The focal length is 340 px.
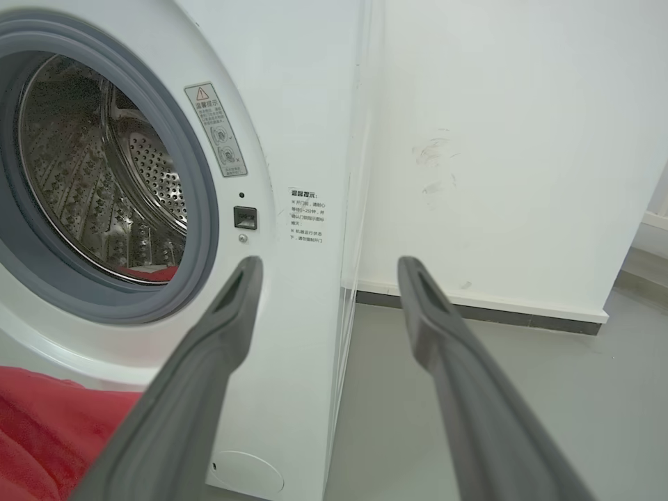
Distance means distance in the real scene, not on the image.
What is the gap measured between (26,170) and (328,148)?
0.47m

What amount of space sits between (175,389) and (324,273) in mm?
256

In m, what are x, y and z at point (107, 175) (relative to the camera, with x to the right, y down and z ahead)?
(-0.490, -0.162, 0.721)

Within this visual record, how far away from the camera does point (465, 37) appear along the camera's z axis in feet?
2.41

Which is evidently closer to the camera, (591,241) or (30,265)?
(30,265)

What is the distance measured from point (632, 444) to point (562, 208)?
52.2 cm

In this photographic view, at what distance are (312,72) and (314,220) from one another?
117mm

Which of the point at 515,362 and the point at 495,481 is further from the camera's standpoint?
the point at 515,362

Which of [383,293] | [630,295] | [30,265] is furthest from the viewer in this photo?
[630,295]

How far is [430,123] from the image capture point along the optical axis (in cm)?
81.7

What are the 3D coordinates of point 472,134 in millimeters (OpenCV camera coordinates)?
(327, -274, 812)

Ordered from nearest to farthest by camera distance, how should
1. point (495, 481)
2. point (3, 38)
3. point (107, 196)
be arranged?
point (495, 481)
point (3, 38)
point (107, 196)

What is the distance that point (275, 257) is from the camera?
324mm

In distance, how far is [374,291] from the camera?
3.334ft

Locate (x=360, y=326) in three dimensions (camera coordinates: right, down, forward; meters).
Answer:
(0.071, 0.207, 0.945)

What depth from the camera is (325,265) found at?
1.047 ft

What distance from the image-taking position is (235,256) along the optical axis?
354 millimetres

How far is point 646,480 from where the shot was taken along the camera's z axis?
0.60 metres

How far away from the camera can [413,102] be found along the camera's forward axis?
0.81 m

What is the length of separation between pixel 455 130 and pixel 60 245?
31.96 inches

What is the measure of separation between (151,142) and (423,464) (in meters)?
0.84

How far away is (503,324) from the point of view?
99.9cm

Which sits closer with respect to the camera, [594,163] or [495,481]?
[495,481]
